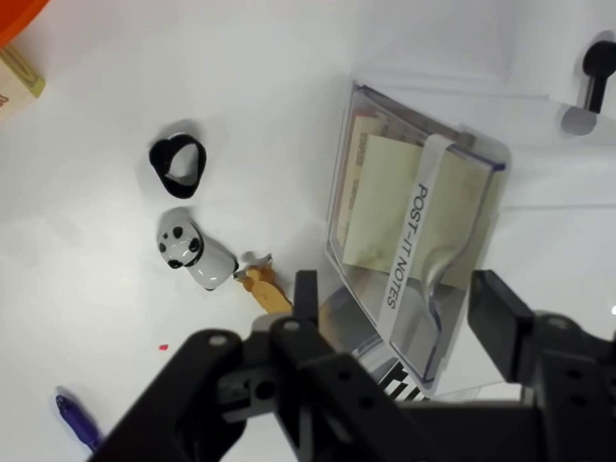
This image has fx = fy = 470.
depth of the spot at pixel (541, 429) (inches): 3.2
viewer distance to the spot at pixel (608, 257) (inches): 7.5
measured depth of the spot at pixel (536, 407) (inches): 3.7
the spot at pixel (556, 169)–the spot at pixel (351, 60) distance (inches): 5.6
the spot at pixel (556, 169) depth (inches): 6.1
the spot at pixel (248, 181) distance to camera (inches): 11.0
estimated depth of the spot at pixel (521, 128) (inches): 7.4
